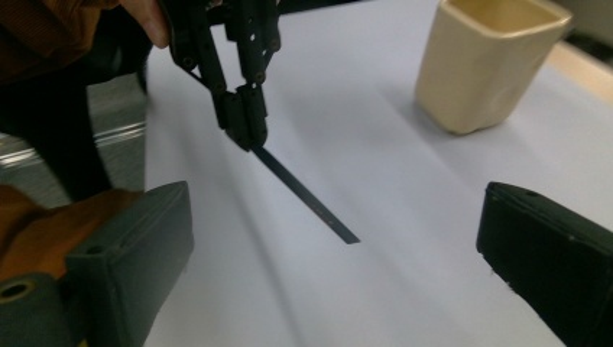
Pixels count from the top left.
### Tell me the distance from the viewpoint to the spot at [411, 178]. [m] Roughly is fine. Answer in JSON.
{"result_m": 0.29}

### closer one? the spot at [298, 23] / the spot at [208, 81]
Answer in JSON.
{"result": "spot at [208, 81]"}

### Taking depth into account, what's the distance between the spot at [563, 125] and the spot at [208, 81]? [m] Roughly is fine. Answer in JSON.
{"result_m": 0.36}

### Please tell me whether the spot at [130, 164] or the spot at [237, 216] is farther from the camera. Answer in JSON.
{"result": "spot at [130, 164]"}

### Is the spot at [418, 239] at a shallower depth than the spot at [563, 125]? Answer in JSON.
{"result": true}

